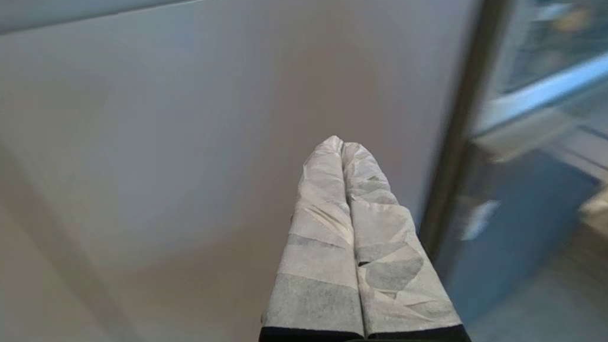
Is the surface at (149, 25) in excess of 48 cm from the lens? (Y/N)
N
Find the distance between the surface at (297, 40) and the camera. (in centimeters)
That's 37.4 cm.
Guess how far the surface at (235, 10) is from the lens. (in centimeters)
Roughly 32.6 cm.
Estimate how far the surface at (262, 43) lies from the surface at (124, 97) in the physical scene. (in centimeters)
About 12.8 cm.
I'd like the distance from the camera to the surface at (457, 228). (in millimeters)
Looks like 710 mm.
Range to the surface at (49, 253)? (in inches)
14.0 in from the camera.
